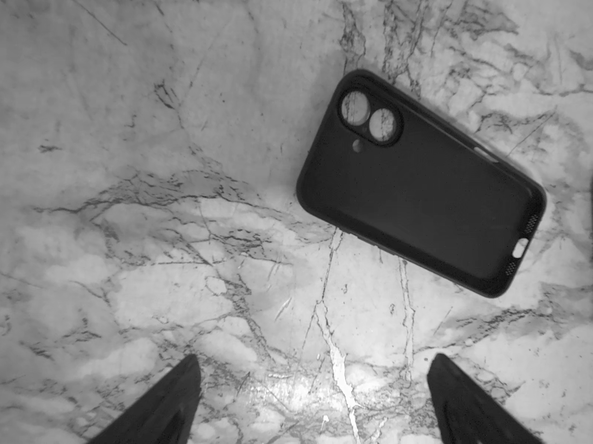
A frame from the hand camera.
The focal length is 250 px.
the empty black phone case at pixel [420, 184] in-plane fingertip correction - right: 6.7cm; up: 4.3cm
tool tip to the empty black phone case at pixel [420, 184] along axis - 8.2cm
